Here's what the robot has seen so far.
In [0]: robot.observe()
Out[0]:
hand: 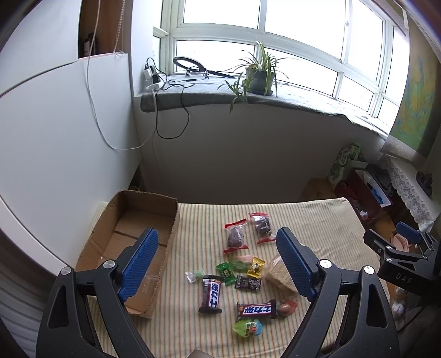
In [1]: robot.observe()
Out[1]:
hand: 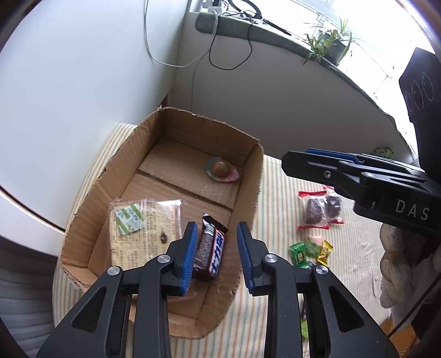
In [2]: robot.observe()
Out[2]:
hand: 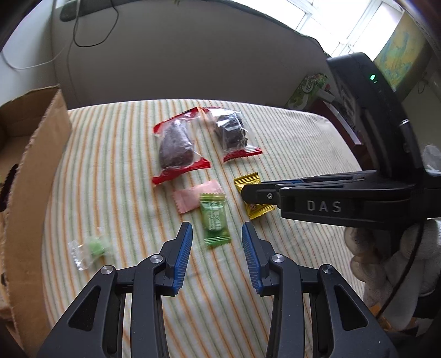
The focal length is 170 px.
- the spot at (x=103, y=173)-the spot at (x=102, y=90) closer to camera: spot at (x=103, y=173)
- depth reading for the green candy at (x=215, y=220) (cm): 14.7
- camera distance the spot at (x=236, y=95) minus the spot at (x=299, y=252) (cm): 53.6
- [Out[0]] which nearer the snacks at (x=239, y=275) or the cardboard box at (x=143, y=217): snacks
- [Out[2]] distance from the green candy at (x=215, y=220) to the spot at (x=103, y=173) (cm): 11.7
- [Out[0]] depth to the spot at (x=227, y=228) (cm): 38.9
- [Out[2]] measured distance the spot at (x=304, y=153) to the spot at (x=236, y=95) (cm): 57.1
